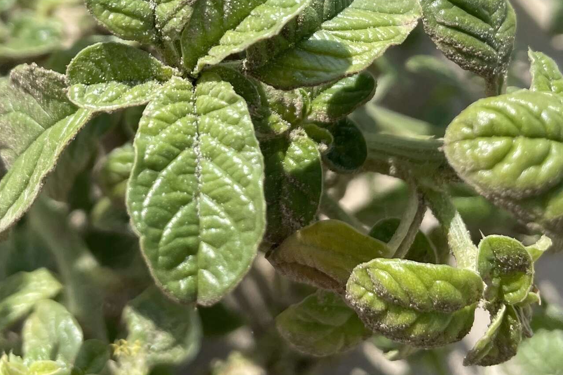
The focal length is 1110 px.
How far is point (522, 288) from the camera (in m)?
0.150
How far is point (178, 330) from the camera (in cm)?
18.6
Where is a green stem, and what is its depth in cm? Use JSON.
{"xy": [452, 228], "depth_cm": 15.8}
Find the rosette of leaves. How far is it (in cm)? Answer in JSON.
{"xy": [190, 68], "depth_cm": 15.6}
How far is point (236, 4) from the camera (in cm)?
15.1
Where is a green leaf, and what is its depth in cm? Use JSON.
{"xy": [197, 189], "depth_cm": 14.5}
